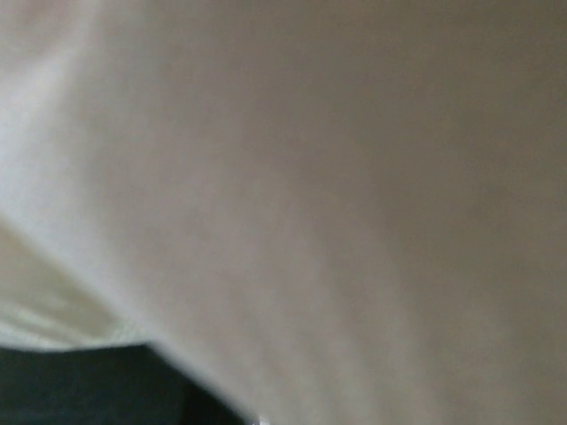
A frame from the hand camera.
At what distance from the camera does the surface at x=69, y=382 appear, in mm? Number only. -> 30
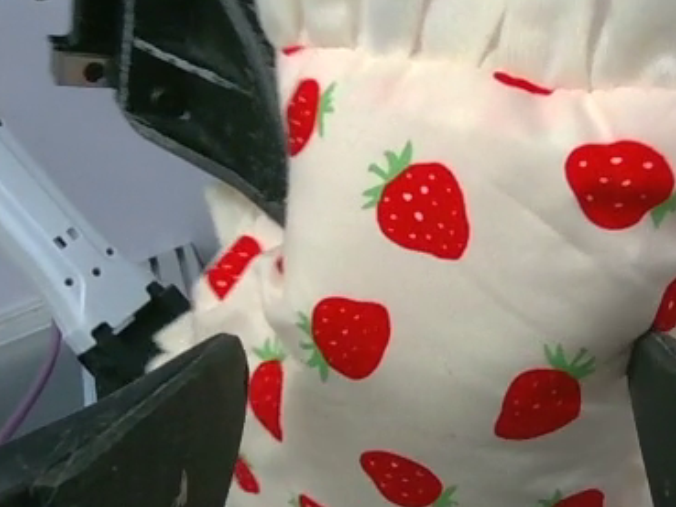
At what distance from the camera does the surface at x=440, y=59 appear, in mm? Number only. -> 143
